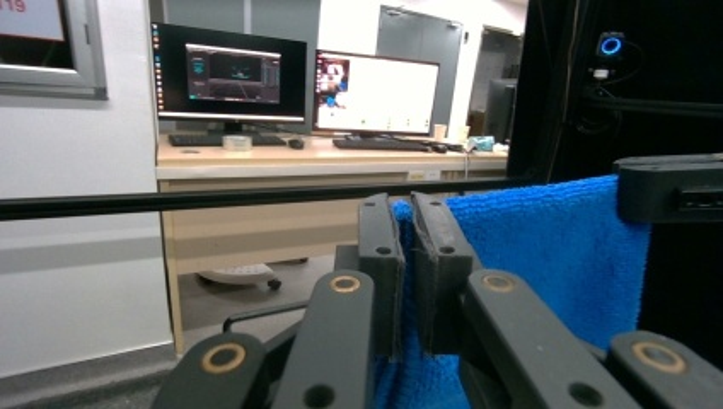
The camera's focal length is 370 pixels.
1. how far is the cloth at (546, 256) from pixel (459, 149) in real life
169 cm.
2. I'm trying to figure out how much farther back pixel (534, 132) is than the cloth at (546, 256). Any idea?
129 cm.
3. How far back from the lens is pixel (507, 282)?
7 cm.
